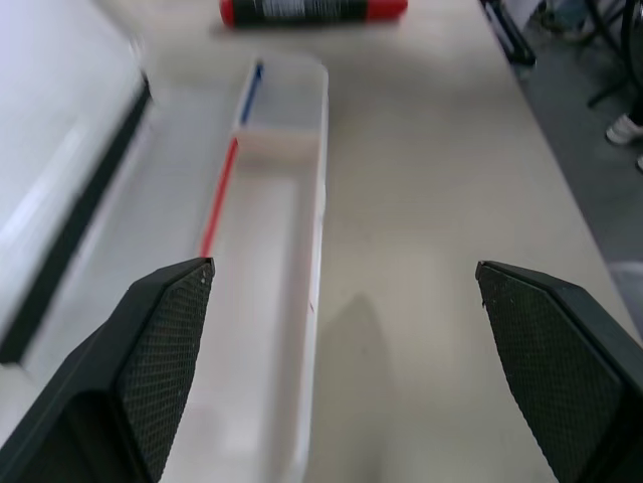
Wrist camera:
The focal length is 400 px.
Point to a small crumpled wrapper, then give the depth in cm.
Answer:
I can't find the small crumpled wrapper in this picture.
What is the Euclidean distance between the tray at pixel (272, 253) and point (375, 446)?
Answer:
7.6 cm
